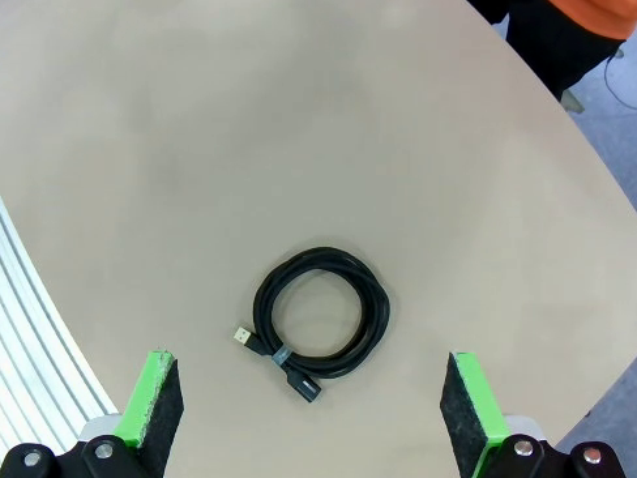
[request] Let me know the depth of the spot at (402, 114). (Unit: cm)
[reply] The camera sees the spot at (402, 114) at a depth of 49.4 cm.
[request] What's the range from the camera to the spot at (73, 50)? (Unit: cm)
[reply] The spot at (73, 50) sits 49.6 cm from the camera.
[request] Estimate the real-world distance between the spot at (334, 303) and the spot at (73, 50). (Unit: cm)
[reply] distance from the spot at (334, 303) to the spot at (73, 50) is roughly 43.4 cm
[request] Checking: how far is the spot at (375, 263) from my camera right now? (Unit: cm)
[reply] The spot at (375, 263) has a depth from the camera of 46.1 cm.
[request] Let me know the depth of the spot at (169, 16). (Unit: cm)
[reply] The z-distance from the camera to the spot at (169, 16) is 50.8 cm.
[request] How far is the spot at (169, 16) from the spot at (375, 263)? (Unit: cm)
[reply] The 3D distance between the spot at (169, 16) and the spot at (375, 263) comes to 37.8 cm.
